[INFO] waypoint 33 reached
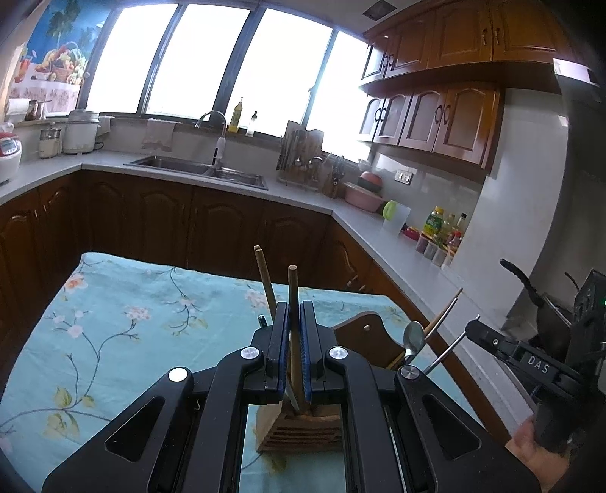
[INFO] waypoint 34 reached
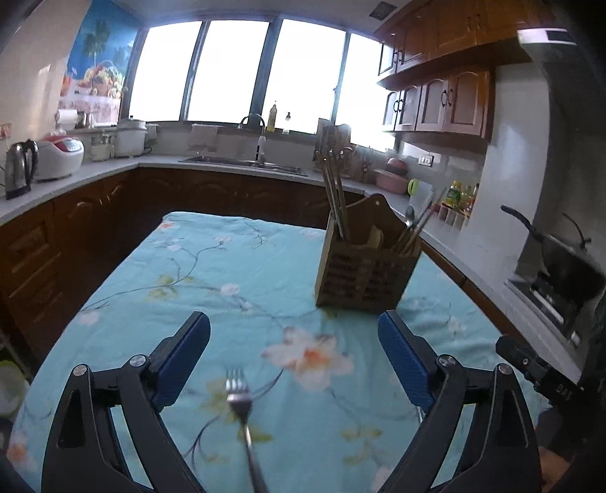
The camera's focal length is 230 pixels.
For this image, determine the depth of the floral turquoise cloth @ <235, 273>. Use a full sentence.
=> The floral turquoise cloth @ <235, 273> lies at roughly 16.0 inches from the camera.
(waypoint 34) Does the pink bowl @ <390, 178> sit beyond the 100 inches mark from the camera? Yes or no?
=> No.
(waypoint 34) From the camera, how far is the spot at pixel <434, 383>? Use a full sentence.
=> The depth of the spot at pixel <434, 383> is 2.4 inches.
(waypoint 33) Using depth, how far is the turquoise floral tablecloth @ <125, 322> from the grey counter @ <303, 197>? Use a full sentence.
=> The turquoise floral tablecloth @ <125, 322> and the grey counter @ <303, 197> are 44.4 inches apart.
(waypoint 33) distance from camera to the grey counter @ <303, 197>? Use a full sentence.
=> The image puts the grey counter @ <303, 197> at a depth of 50.7 inches.
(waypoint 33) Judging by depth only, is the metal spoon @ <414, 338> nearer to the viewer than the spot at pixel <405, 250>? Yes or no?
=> Yes.
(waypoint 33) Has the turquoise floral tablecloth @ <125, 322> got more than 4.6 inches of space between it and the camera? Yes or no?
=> Yes.
